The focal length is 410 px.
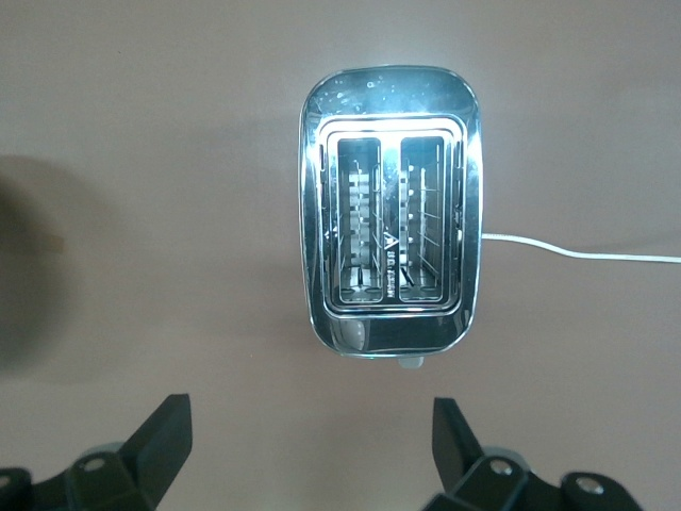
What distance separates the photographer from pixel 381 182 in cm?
34.9

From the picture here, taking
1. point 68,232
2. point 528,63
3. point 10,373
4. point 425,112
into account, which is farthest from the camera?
point 10,373

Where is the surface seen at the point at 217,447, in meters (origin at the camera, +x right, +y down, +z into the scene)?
(-0.182, 0.275, 0.591)

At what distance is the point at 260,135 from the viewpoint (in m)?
0.52

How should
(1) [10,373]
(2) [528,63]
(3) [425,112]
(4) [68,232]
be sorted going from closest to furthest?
(3) [425,112] < (2) [528,63] < (4) [68,232] < (1) [10,373]

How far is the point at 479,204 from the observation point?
349mm

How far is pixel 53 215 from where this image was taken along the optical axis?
53.7cm

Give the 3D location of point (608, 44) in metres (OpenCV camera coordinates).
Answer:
(0.318, -0.256, 0.490)

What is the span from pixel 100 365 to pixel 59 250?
168 millimetres

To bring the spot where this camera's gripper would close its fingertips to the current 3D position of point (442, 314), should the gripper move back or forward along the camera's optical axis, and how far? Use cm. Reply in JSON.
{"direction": "forward", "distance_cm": 19.8}

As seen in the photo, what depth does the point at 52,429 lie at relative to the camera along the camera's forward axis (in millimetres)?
590

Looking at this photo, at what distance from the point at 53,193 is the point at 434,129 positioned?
1.620 feet

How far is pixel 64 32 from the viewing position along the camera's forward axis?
19.68 inches

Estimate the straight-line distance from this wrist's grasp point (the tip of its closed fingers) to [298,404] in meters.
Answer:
0.44

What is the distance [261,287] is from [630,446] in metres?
0.56

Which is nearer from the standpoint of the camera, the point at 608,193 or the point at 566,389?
the point at 608,193

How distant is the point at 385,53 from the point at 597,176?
30.7 centimetres

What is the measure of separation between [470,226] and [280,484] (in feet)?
1.58

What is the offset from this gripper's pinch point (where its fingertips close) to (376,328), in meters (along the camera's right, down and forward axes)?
(0.040, 0.003, 0.199)

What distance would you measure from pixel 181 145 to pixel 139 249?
5.85 inches

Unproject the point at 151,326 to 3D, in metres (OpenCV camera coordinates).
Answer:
(-0.263, 0.095, 0.561)

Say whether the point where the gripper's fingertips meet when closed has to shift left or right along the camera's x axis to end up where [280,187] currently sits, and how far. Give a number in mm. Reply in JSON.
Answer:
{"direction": "left", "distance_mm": 70}

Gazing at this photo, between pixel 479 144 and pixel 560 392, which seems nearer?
pixel 479 144

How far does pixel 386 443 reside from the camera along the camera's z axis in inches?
23.04

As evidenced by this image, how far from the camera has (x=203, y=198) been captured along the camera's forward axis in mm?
531

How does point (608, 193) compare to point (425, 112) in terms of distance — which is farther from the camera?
point (608, 193)

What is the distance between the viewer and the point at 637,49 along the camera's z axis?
1.609 feet
